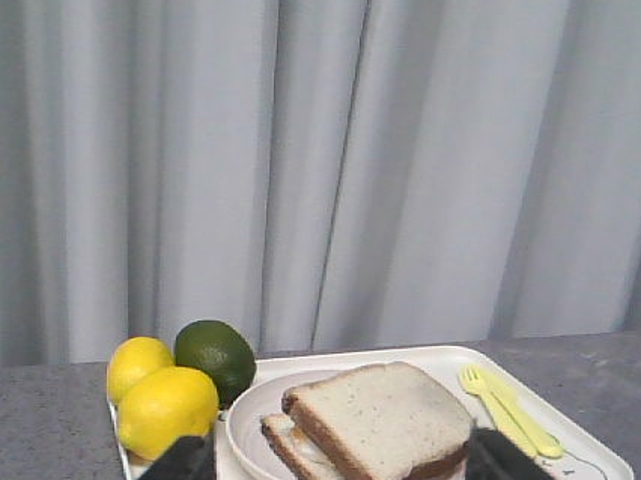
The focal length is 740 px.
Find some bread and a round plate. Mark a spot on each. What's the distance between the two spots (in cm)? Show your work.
Bread: at (384, 422), depth ~ 54.5 cm
Round plate: at (261, 401), depth ~ 61.8 cm
Difference in the image plane ~ 9.9 cm
Depth difference = 61.8 - 54.5 = 7.3 cm
Total distance = sqrt(difference in the image plane**2 + depth difference**2) = sqrt(9.9**2 + 7.3**2) = 12.3 cm
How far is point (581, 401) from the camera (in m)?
0.719
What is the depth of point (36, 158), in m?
0.645
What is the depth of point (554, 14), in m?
0.721
